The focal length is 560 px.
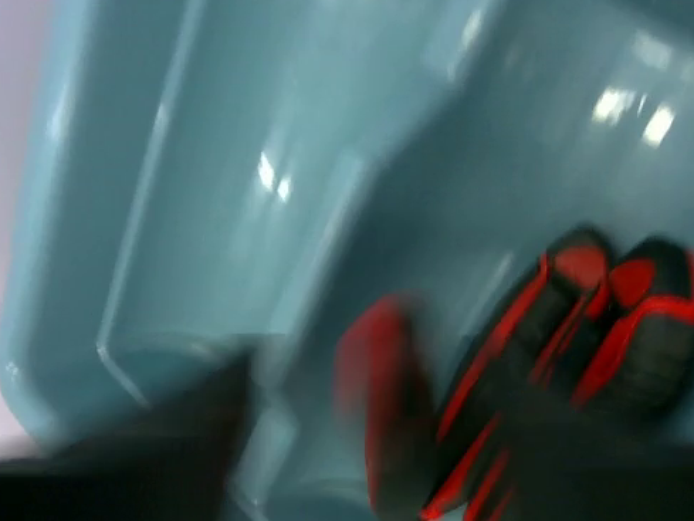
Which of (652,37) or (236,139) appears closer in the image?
(652,37)

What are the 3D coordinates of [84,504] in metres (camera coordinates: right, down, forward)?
(-0.032, 0.030, 0.068)

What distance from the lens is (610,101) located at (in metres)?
0.187

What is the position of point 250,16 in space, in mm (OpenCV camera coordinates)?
(-41, -104, 245)

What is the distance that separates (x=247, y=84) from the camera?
258mm

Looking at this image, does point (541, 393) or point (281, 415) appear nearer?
point (541, 393)

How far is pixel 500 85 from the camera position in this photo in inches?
7.27

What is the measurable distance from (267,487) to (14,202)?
0.632ft

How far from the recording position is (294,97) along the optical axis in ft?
0.863

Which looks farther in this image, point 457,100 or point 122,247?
point 122,247

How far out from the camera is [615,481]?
6.0cm

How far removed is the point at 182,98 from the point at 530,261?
16.3cm

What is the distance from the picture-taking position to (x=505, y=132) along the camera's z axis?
0.644 feet

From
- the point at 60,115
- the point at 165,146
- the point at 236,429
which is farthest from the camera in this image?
the point at 165,146

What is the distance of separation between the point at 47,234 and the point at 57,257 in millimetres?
12

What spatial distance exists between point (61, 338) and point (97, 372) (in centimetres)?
2.5

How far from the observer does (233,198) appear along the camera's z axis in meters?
0.280

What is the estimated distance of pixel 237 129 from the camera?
267 mm

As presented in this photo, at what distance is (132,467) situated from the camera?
80 millimetres

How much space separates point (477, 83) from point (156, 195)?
0.161 meters

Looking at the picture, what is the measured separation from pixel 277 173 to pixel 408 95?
0.108 meters

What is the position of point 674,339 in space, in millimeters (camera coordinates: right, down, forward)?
(86, 21, 138)

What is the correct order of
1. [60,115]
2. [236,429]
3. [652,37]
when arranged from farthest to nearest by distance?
[60,115], [652,37], [236,429]
